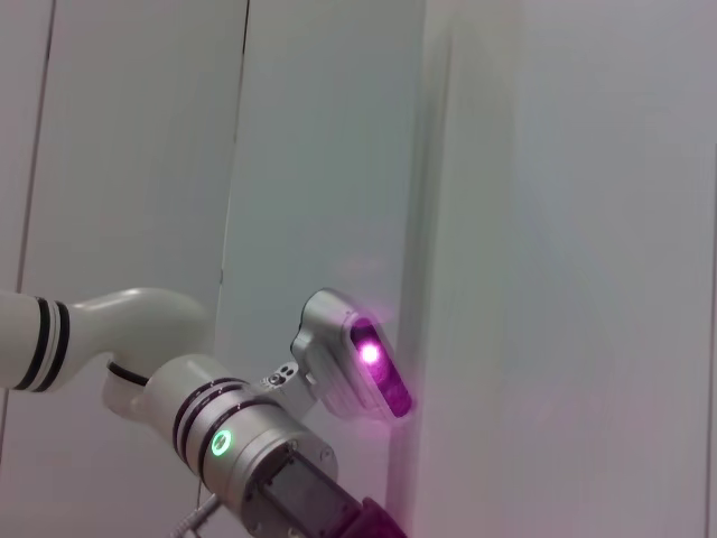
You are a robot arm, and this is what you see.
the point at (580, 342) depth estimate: 700 millimeters
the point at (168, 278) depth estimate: 1427 millimeters
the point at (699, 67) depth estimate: 554 millimeters
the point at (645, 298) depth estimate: 599 millimeters
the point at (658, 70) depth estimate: 611 millimeters
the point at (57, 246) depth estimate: 1398 millimeters
